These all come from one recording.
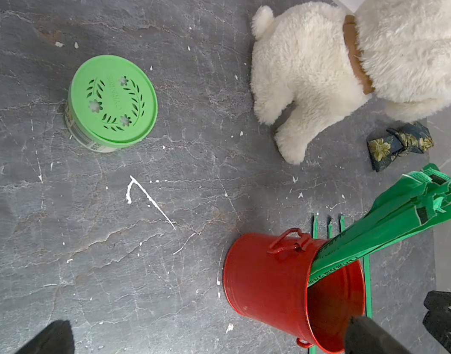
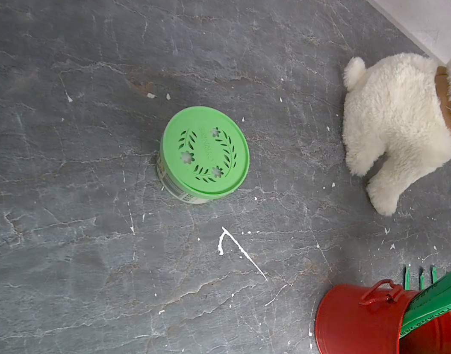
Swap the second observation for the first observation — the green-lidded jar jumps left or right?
left
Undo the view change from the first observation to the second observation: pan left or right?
right
